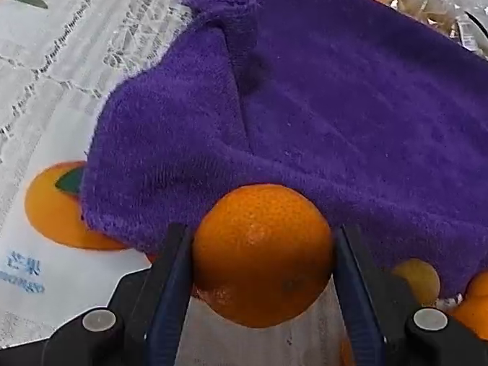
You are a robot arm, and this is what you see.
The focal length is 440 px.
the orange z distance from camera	4.2 inches.
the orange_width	1.5 inches.
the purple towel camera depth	10.1 inches.
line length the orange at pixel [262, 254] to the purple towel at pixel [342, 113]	6.4 inches.
